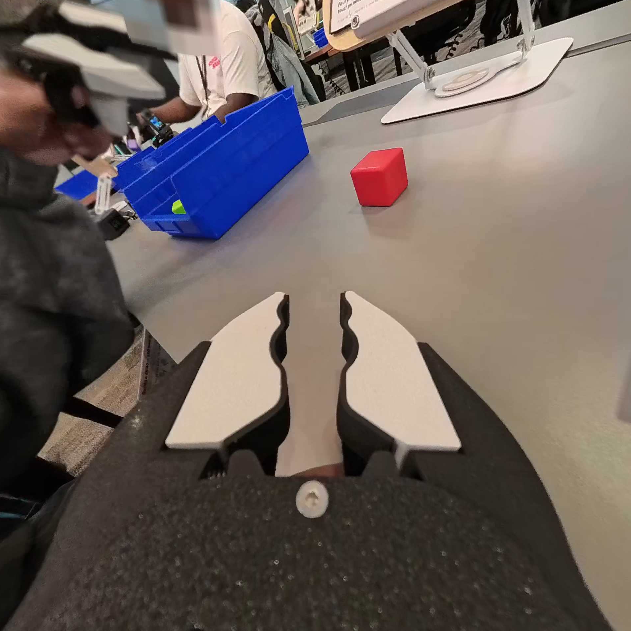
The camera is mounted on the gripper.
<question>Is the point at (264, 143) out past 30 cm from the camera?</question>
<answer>Yes.</answer>
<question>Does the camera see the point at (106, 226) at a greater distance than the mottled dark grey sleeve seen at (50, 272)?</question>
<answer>Yes.</answer>
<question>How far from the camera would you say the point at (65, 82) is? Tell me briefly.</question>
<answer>The z-distance from the camera to the point at (65, 82) is 21.8 cm.</answer>
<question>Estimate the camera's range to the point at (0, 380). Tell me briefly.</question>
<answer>Seen from the camera, the point at (0, 380) lies at a depth of 24.0 cm.</answer>
